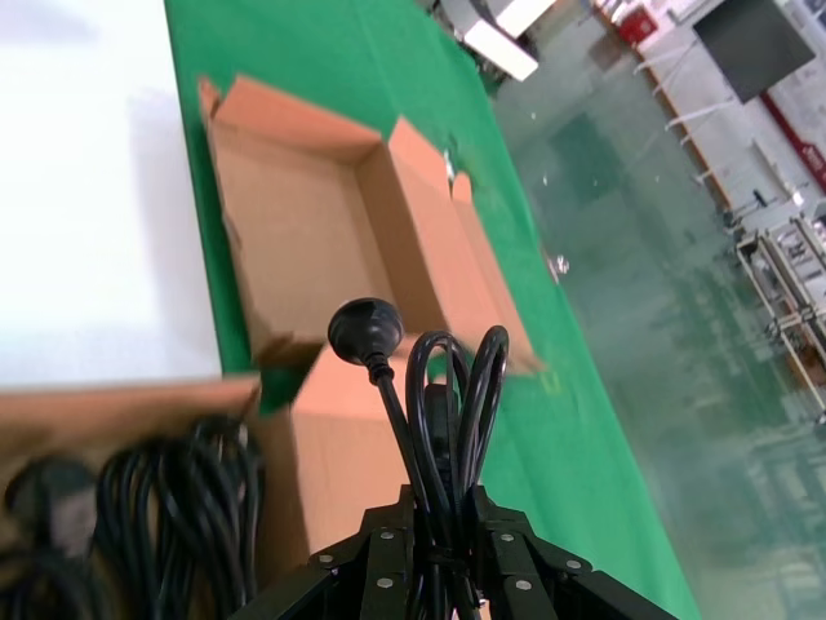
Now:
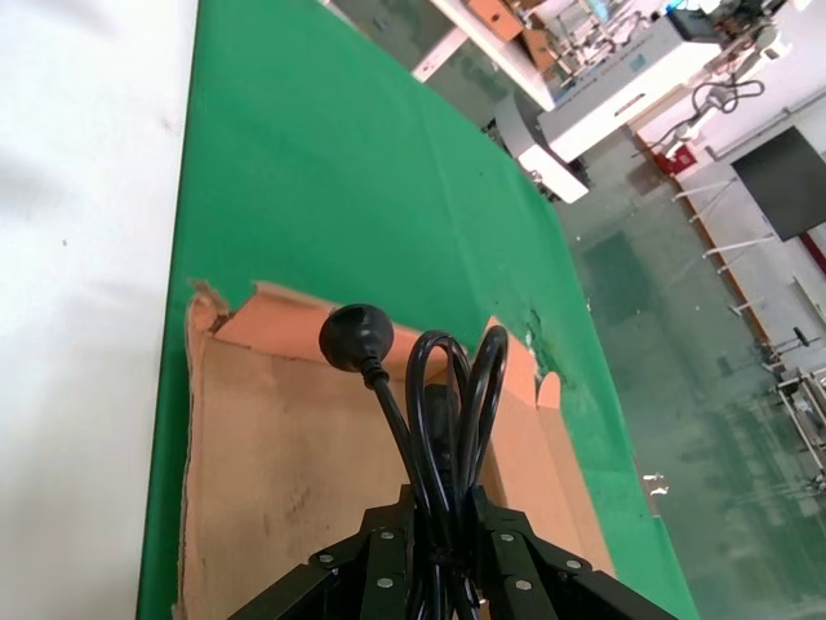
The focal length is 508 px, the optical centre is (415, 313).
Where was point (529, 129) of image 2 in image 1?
[474, 5]
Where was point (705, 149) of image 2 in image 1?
[667, 13]
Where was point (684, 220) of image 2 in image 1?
[647, 92]
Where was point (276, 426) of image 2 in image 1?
[261, 175]
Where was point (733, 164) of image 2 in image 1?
[695, 27]
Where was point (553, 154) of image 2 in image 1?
[500, 29]
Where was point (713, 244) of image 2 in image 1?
[675, 114]
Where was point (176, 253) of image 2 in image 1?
[179, 73]
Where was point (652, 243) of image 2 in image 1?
[614, 119]
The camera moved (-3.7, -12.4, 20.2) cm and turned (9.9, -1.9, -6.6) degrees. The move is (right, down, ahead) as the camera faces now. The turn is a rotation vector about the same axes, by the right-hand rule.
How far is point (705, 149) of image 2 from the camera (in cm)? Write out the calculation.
Same point in image 1: (667, 13)
Lens distortion: small
With the camera's turn undone = (667, 13) rotated by (-9.9, 1.9, 6.6) degrees = (694, 146)
Parallax in x = 694 - 705 = -11 px
Pixels from centre = 694 - 415 = 279 px
Depth = (focal length * move right - pixels from centre * move ahead) / parallax = (508 * (-3.7) - 279 * 20.2) / (-11) = (-1879.6 - 5635.8) / (-11) = -7515.4 / (-11) = 683.2 cm
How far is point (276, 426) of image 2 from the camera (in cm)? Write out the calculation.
Same point in image 1: (261, 175)
Lens distortion: small
With the camera's turn undone = (261, 175) rotated by (-9.9, 1.9, 6.6) degrees = (295, 252)
Parallax in y = 252 - 426 = -174 px
Pixels from centre = 252 - 313 = -61 px
Depth = (focal length * move down - pixels from centre * move ahead) / parallax = (508 * (-12.4) - (-61) * 20.2) / (-174) = (-6299.2 - (-1232.2)) / (-174) = -5067 / (-174) = 29.1 cm
